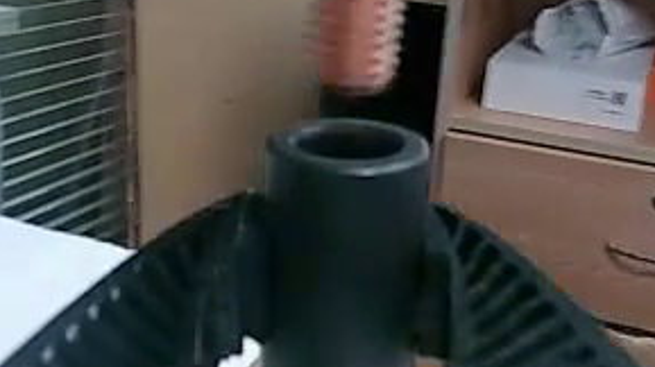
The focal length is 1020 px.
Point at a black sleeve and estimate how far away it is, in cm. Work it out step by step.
Position in the image: (345, 291)
Endpoints: (274, 286), (419, 291)
Size in pixels = sqrt((419 - 274)^2 + (291 - 286)^2) = 145 px
Actual size: about 1.9 cm
Depth = focal length * actual size / size in pixels = 1020 * 1.9 / 145 = 13.4 cm
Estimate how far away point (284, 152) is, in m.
0.13
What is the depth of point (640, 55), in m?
1.64
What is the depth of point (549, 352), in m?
0.10
